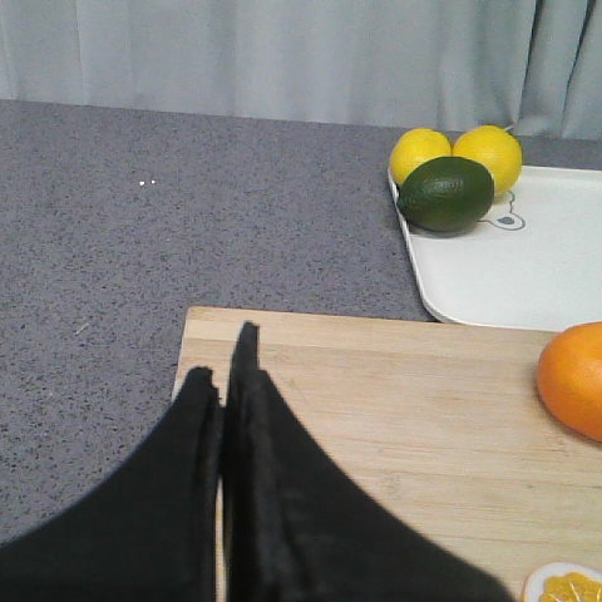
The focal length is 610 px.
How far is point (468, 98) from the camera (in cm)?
73.7
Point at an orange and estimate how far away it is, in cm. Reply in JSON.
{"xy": [586, 366], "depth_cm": 35.5}
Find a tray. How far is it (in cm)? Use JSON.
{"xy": [547, 262], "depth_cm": 53.7}
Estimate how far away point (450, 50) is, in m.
0.701
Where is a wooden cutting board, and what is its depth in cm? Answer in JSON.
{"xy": [427, 410], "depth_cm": 38.2}
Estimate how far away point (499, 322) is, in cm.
47.1
